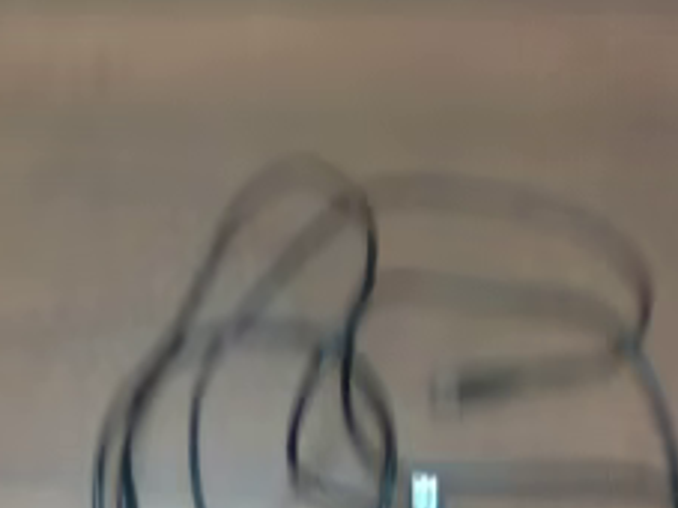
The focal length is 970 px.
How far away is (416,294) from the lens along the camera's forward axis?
1.892ft

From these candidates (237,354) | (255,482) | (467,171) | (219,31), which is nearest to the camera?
(255,482)

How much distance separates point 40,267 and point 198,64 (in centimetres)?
18.9

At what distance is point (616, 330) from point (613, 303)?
1.8 cm

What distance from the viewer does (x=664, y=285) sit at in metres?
0.600

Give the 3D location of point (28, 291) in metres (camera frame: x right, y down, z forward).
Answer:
(-0.181, 0.021, 0.547)

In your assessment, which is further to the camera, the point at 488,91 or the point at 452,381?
the point at 488,91

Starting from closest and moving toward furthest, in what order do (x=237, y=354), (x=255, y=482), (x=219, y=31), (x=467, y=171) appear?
(x=255, y=482) < (x=237, y=354) < (x=467, y=171) < (x=219, y=31)

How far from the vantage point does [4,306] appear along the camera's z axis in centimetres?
53.9

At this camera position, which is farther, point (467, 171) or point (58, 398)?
point (467, 171)

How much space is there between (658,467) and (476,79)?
10.91 inches

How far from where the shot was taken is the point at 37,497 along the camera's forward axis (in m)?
0.477

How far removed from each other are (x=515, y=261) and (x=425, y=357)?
0.086 meters

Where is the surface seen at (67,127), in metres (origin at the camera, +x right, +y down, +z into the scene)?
(-0.177, -0.084, 0.622)

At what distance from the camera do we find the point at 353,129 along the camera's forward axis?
0.644 m

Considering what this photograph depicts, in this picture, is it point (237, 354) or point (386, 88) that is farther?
point (386, 88)

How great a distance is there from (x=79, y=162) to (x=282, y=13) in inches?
7.38

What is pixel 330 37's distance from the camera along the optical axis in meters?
0.690

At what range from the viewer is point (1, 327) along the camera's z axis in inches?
20.91

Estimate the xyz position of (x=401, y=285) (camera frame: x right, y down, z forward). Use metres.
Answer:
(0.033, 0.019, 0.580)

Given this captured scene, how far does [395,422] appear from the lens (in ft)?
1.733

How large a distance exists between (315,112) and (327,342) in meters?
0.171

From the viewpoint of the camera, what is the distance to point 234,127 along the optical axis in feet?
2.086
